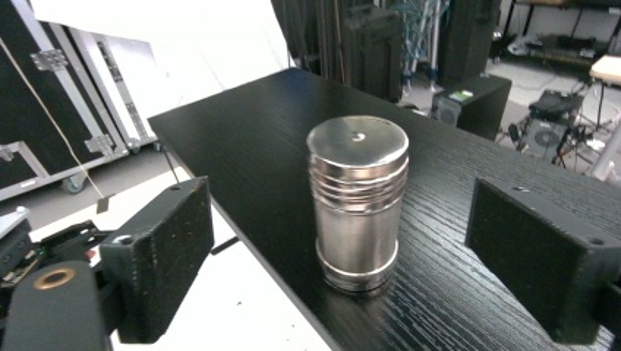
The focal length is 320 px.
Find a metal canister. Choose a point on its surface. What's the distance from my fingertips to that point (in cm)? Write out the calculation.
Where the fingertips would meet: at (335, 193), depth: about 11.2 cm
Metal canister: at (356, 144), depth: about 12.5 cm
Forward = object depth - fingertip depth = 12.5 - 11.2 = 1.3 cm
Right of the fingertips: about 0.9 cm
Down from the fingertips: about -1.9 cm
Distance = sqrt(forward^2 + right^2 + down^2) = sqrt(1.3^2 + 0.9^2 + (-1.9)^2) = 2.5 cm
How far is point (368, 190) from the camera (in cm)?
12.0
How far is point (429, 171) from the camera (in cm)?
23.2
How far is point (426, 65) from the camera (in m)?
2.410
